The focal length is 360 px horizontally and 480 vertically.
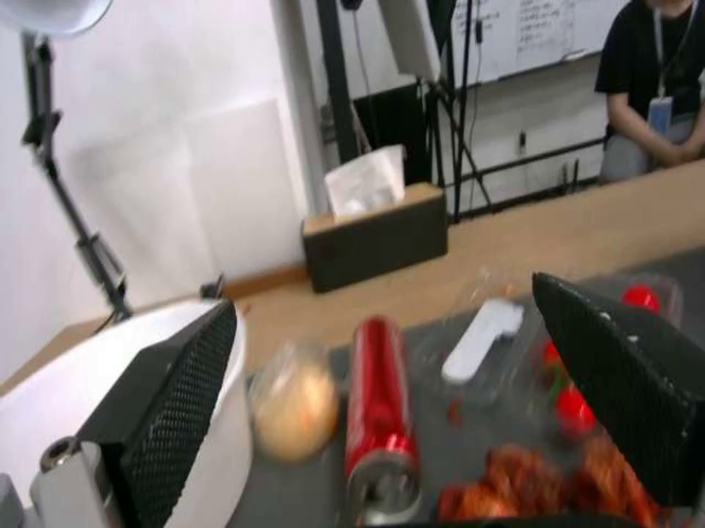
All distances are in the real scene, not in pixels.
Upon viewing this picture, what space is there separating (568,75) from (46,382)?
2901mm

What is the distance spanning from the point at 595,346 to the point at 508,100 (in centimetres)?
269.2

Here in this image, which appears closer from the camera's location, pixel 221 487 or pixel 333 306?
pixel 221 487

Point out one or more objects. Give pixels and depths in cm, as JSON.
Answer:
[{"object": "small beige ball", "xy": [294, 402], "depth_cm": 30.3}, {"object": "red soda can", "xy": [379, 396], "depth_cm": 26.6}]

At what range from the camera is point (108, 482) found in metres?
0.066

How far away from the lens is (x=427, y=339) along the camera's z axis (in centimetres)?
40.2

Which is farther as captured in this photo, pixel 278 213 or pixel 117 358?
pixel 278 213

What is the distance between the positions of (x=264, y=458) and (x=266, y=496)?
34 mm

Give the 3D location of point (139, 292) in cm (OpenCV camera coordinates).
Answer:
(-39.1, 3.0, 65.3)

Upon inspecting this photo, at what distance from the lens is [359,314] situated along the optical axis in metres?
0.487

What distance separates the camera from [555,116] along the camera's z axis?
96.85 inches

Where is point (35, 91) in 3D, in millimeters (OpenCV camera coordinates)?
(-365, -157, 407)

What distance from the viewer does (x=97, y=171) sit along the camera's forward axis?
589 millimetres

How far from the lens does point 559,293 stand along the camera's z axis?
0.345 ft

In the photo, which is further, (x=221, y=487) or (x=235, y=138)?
(x=235, y=138)

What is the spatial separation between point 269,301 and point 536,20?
7.632 ft

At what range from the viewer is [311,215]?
0.636 meters

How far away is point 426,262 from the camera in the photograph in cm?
55.9
